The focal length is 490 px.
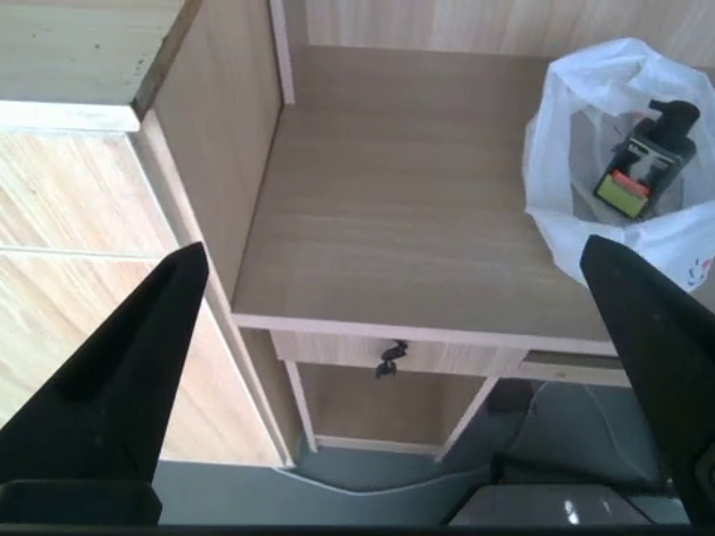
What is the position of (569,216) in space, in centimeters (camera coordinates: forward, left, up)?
(45.0, -18.9, 4.5)

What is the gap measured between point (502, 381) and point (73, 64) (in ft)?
3.533

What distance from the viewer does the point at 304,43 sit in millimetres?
699

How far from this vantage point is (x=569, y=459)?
1.058m

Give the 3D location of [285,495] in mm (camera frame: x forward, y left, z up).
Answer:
(1011, 150, -469)

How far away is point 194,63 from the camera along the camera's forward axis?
34.8 centimetres

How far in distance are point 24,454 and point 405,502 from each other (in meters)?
1.052

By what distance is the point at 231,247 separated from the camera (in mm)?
471

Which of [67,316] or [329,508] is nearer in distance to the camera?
[67,316]

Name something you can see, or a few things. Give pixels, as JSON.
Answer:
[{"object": "bag", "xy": [645, 209]}]

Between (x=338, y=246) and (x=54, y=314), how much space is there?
29.0 cm

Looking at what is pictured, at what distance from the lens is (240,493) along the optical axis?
1.009m

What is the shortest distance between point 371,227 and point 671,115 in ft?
0.995

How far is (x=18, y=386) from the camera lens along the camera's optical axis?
0.681 meters

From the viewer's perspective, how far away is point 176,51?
318mm

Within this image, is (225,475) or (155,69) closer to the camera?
(155,69)

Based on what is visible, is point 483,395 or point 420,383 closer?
point 483,395

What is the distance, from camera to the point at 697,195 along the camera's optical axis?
534mm
